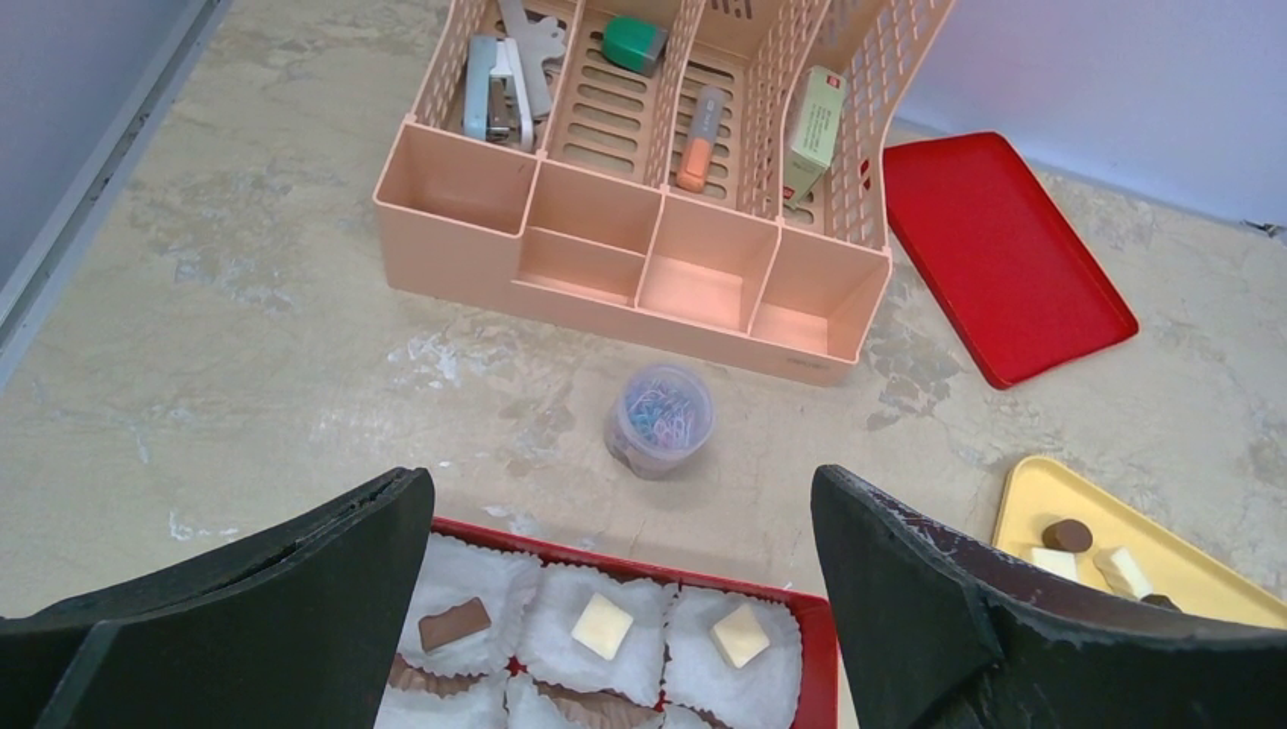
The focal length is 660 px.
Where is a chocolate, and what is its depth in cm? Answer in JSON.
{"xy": [448, 626], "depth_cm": 33.6}
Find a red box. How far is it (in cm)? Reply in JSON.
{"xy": [811, 608], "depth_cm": 37.3}
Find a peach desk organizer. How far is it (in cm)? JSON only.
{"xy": [556, 236], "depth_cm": 41.1}
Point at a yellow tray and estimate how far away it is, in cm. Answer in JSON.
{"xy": [1047, 497], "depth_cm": 50.1}
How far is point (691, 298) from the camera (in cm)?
46.6
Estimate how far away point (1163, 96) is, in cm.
63.0
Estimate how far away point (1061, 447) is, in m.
0.529
